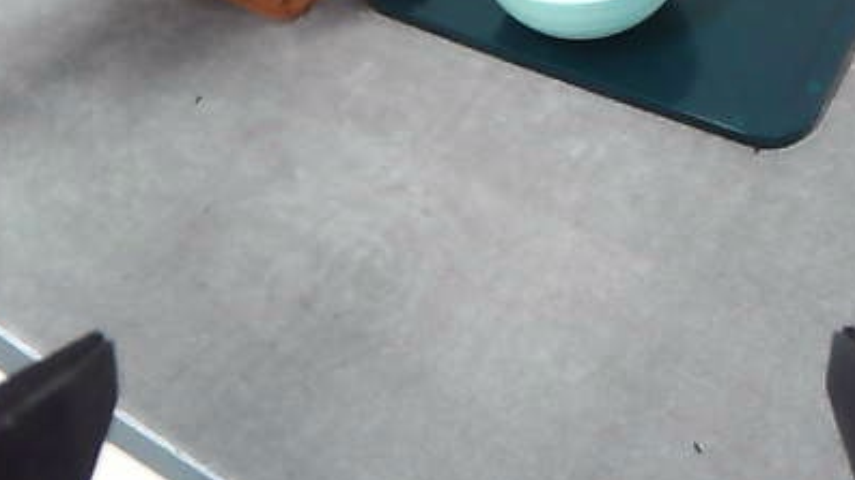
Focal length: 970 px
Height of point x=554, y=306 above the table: 0.0cm.
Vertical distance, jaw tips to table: 27.9cm.
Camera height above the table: 39.4cm.
